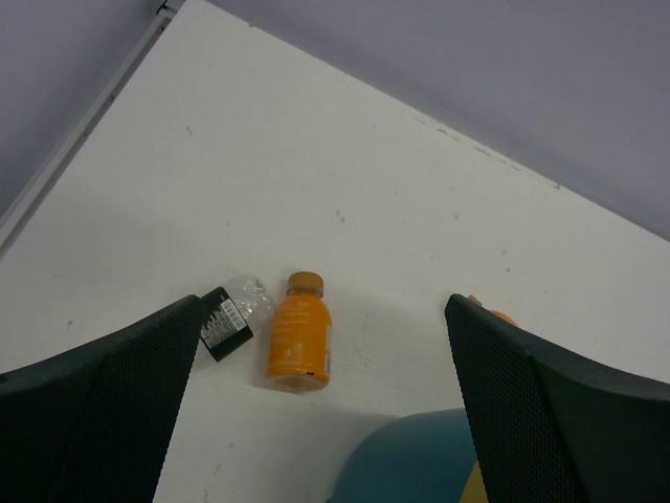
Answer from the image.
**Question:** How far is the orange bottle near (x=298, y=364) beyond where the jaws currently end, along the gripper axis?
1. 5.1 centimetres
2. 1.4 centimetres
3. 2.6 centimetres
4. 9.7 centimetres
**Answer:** 4.

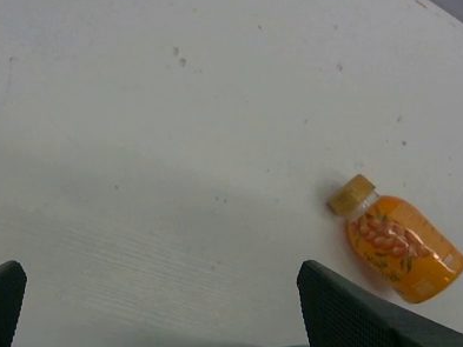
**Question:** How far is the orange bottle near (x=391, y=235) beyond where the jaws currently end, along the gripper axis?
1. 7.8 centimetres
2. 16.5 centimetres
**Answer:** 2.

